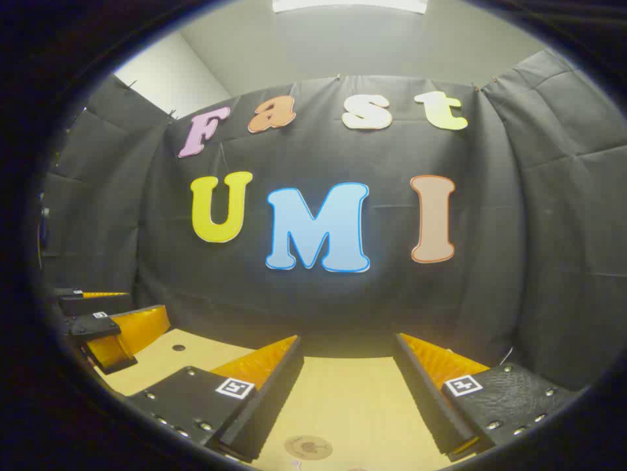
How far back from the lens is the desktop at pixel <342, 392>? 15.9 inches
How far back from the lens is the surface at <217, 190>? 30.2 inches
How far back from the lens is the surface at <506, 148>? 19.7 inches
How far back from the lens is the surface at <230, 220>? 28.8 inches
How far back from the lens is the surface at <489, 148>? 20.8 inches
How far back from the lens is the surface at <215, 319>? 28.6 inches
